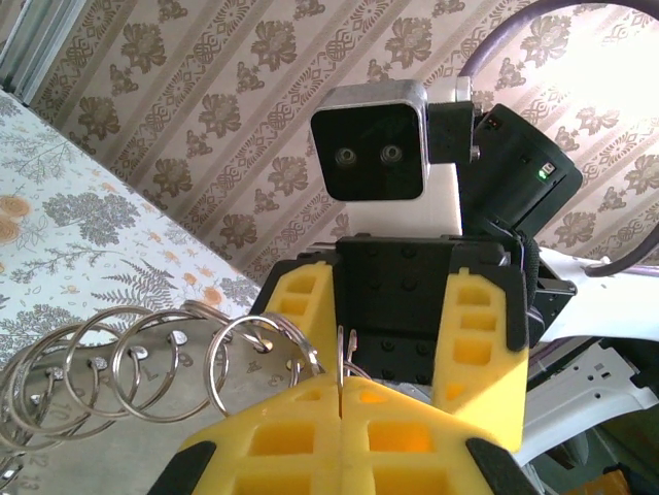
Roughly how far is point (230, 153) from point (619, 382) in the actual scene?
59.7 cm
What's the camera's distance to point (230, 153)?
65.1 cm
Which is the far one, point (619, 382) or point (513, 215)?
Point (619, 382)
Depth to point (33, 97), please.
62.1 cm
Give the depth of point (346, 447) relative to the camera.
6.2 cm
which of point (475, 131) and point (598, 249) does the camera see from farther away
Point (598, 249)
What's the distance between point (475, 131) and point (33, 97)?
69.5 cm
